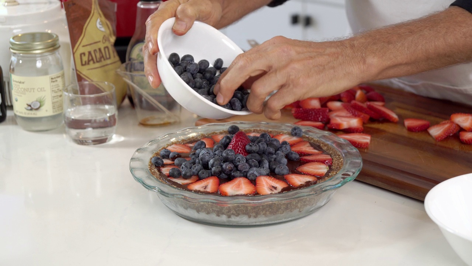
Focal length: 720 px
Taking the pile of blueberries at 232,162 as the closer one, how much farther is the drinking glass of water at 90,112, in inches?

7.8 in

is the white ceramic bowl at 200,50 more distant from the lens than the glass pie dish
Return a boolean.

true

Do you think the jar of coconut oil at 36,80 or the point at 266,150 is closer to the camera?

the point at 266,150

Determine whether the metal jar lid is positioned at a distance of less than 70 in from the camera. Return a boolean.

true

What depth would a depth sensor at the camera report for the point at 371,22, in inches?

43.3 in

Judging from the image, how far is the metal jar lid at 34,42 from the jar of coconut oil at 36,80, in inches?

2.0 in

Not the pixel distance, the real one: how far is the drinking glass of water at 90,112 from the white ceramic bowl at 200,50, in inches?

7.9 in

